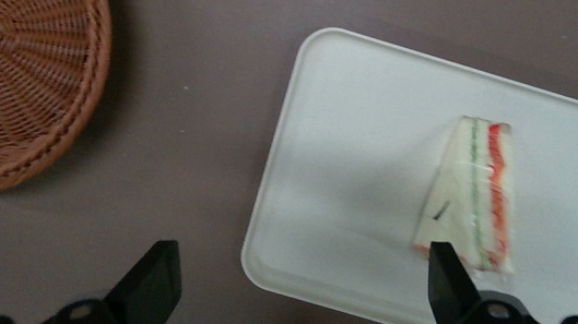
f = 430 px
need to line up on the basket seen at (48, 19), how much each way Answer: Left by 261 millimetres and up by 99 millimetres
how much distance between gripper fingers and the tray seen at (374, 106) Answer: ~257 millimetres
Determine if the end effector, advanced 190 millimetres along its pointing direction, would still be short of the basket seen at (48, 19). Reply YES or NO. Answer: YES
